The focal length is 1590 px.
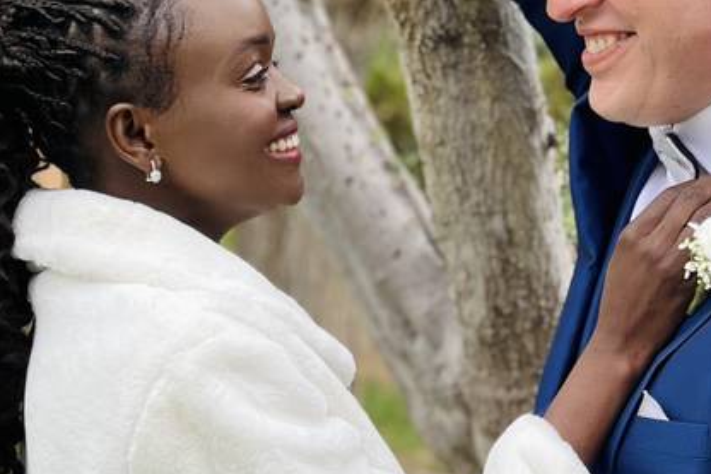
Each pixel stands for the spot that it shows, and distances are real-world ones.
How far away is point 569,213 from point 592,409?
3.65 ft

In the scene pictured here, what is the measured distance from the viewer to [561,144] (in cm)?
289

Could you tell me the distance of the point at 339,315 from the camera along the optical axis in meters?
9.42

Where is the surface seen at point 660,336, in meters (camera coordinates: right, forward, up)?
(0.34, 1.78, -0.11)

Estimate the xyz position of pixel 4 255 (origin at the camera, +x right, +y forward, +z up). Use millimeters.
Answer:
(-427, 1948, -23)

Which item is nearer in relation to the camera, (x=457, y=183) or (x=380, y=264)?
(x=457, y=183)

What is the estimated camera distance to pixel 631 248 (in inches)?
70.6

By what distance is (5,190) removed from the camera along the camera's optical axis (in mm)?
1951

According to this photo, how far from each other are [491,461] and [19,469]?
0.64 m

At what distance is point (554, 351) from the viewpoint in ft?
6.84

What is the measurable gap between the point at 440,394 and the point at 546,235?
0.58 metres

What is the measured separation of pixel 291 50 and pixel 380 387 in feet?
25.7

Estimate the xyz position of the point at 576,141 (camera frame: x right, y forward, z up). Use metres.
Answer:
(0.30, 2.15, 0.13)

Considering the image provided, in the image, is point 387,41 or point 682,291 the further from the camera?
point 387,41

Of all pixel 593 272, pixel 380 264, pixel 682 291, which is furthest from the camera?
pixel 380 264

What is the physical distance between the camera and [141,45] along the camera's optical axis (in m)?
1.86

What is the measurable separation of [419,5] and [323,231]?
81cm

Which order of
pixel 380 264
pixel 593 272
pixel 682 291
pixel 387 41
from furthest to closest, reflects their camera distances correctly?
1. pixel 387 41
2. pixel 380 264
3. pixel 593 272
4. pixel 682 291

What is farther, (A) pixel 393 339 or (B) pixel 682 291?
(A) pixel 393 339

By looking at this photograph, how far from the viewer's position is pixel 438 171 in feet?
8.38

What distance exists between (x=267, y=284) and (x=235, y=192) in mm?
164

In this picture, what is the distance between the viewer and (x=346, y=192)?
293 cm

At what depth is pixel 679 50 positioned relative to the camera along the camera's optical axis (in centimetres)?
173
